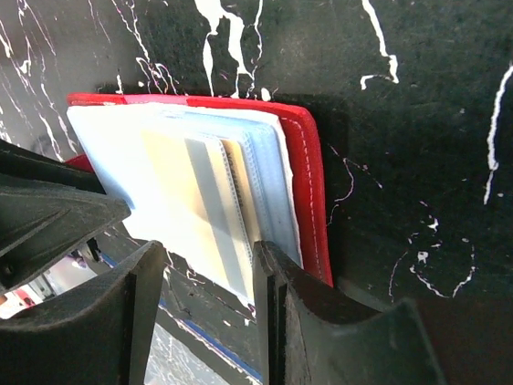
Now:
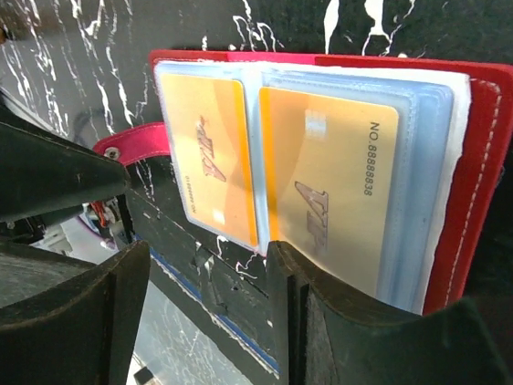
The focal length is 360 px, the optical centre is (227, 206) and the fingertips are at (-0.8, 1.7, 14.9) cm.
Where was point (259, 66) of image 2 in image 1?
[150, 106]
